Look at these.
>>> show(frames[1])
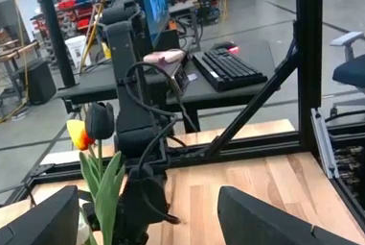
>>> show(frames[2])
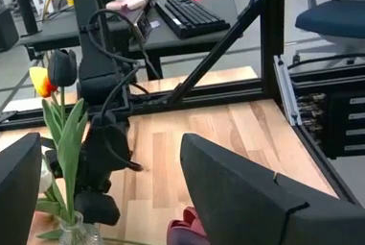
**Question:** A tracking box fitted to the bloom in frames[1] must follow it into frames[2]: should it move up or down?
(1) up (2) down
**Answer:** (1) up

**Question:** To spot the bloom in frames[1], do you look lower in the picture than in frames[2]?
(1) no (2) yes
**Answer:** (2) yes

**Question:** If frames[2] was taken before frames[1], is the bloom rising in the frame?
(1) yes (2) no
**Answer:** (2) no

